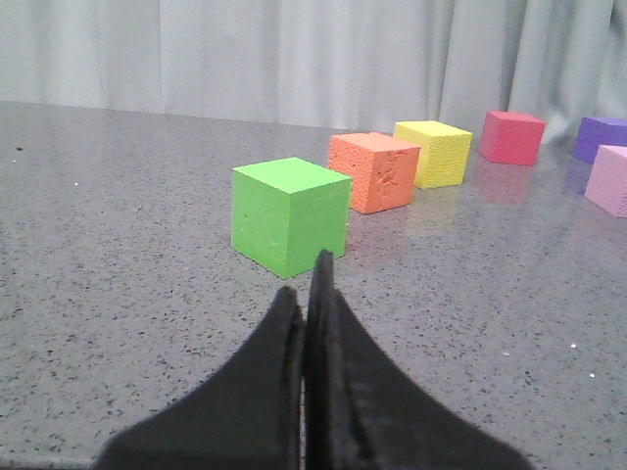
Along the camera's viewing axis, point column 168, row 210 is 410mm out.
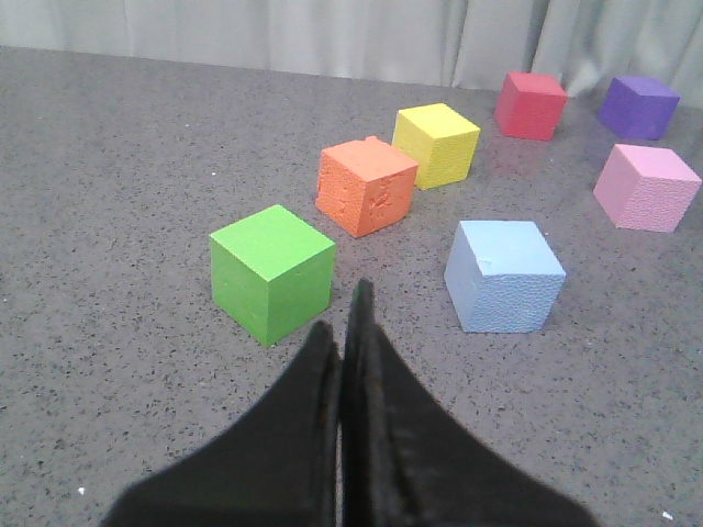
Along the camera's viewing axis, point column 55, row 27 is 697mm out.
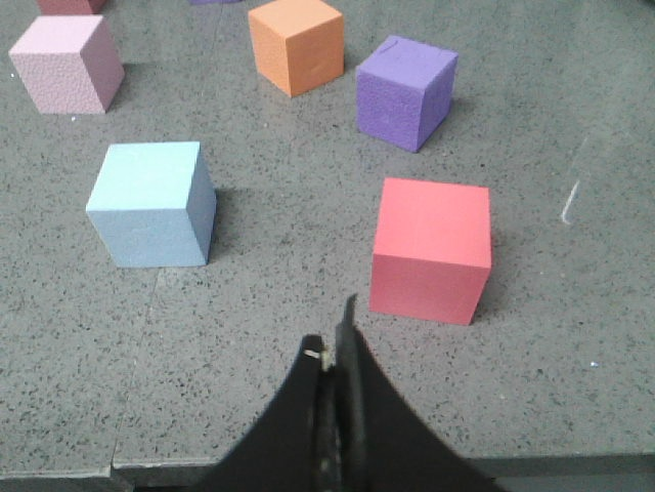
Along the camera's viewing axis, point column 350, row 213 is 367mm out.
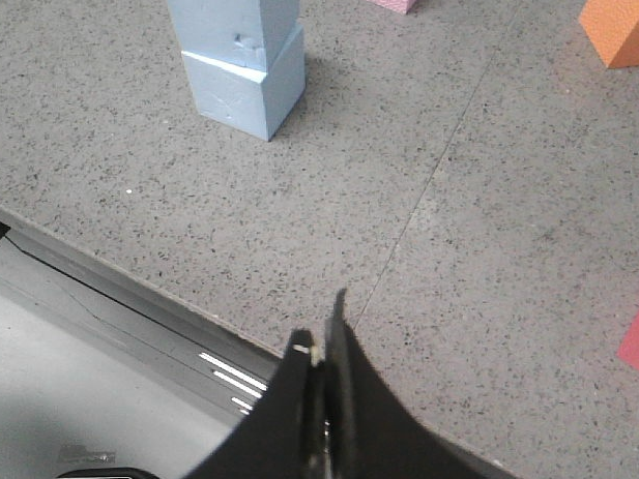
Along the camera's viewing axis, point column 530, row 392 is 286mm out.
